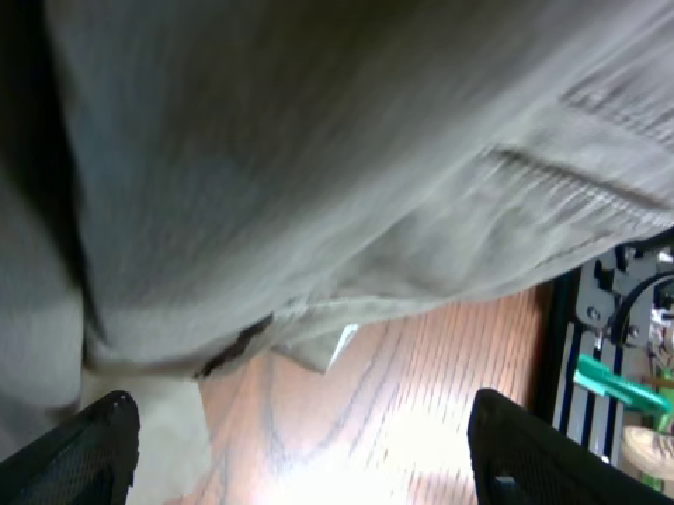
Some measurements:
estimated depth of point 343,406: 0.298 m
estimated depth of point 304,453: 0.282 m
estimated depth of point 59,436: 0.073 m
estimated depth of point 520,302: 0.365 m
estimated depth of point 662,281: 0.365 m
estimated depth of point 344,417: 0.297 m
